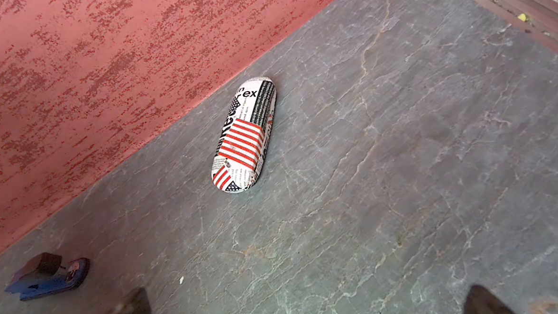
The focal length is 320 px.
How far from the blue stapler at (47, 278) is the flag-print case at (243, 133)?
~34.9cm

